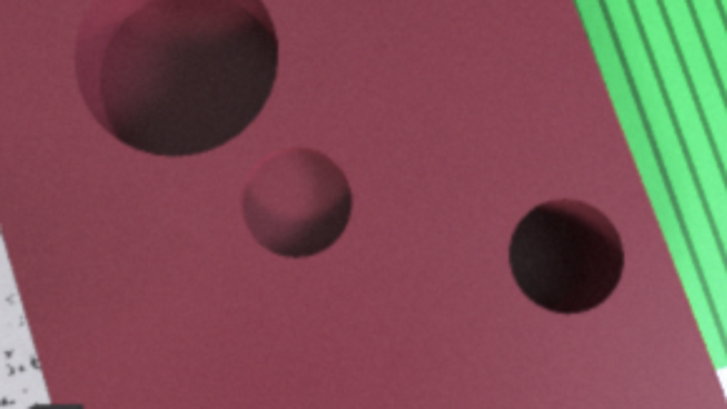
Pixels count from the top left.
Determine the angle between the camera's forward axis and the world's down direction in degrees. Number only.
6
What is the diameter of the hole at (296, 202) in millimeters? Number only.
26
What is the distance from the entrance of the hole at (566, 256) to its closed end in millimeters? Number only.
32
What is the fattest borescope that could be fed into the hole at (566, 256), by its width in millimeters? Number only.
27
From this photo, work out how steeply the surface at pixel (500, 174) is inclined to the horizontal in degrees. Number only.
0
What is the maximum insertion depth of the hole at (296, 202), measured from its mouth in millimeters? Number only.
7
